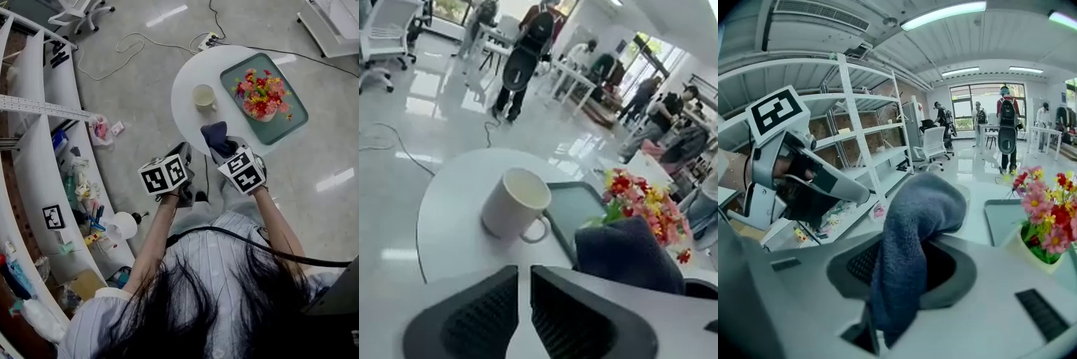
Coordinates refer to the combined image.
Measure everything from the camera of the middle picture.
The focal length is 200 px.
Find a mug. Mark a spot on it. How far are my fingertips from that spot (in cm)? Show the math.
Where the fingertips would meet: at (535, 261), depth ~ 11.0 cm
Mug: at (518, 204), depth ~ 26.9 cm
Forward = object depth - fingertip depth = 26.9 - 11.0 = 15.9 cm
Right of the fingertips ~ -1.3 cm
Down from the fingertips ~ -0.6 cm
Total distance = sqrt(forward**2 + right**2 + down**2) = sqrt(15.9**2 + (-1.3)**2 + (-0.6)**2) = 16.0 cm
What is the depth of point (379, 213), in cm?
84.3
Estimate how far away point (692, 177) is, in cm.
282.8
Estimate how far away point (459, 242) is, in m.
0.272
